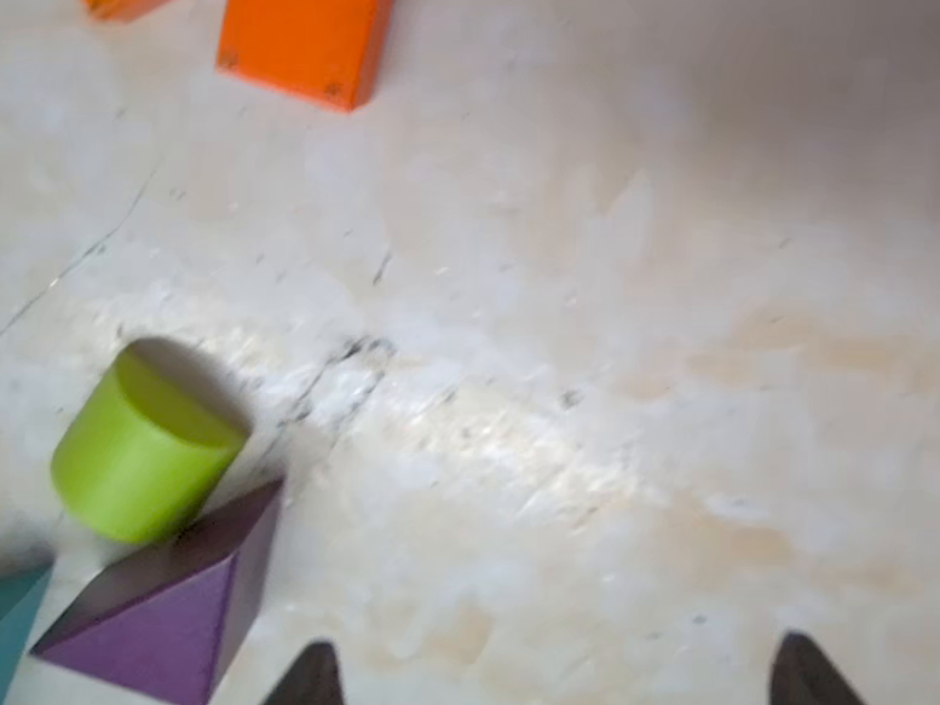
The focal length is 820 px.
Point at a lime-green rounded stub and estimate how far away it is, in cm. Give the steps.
Position in the image: (145, 451)
Edge pixels: (77, 415), (202, 502)
Apparent size = √((202 − 77)² + (502 − 415)²) = 152 px
True size ≈ 3.4 cm
Depth = focal length × true size / apparent size = 820 × 3.4 / 152 = 18.3 cm
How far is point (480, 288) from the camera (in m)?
0.191
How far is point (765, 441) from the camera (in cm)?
19.7
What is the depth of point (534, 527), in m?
0.203
